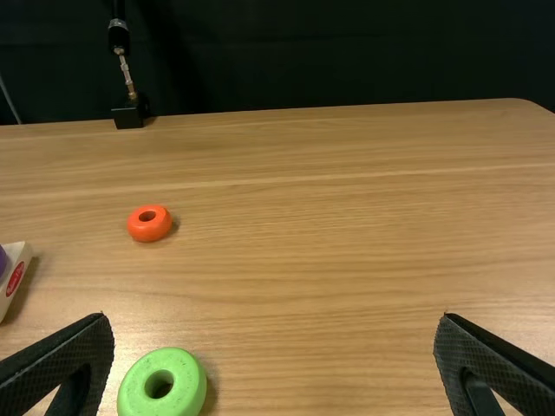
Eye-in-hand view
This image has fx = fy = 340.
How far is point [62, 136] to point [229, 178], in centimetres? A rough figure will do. 33
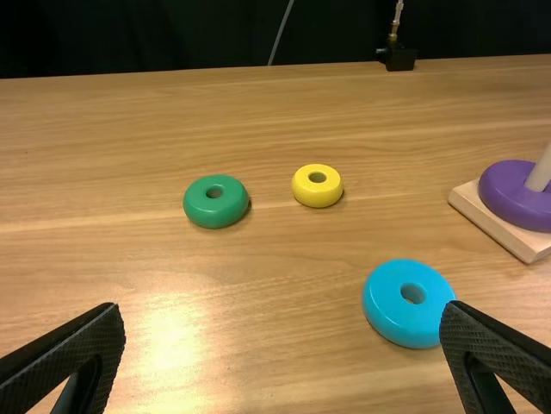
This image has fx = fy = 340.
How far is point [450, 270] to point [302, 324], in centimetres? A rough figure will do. 13
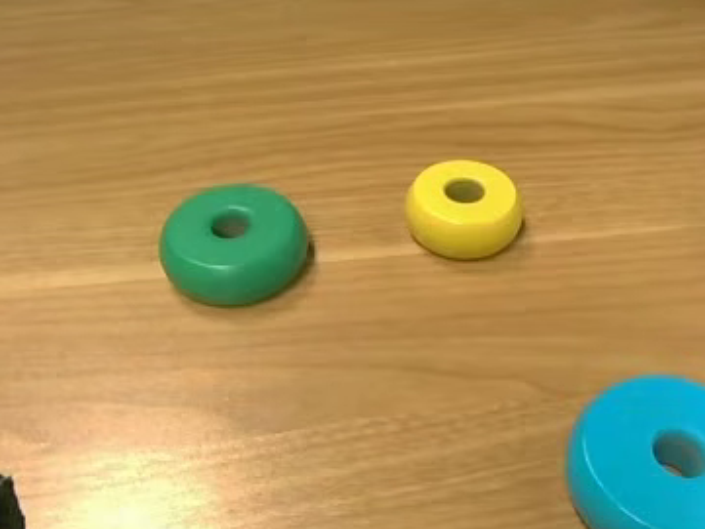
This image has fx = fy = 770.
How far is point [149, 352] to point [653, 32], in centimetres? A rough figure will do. 36
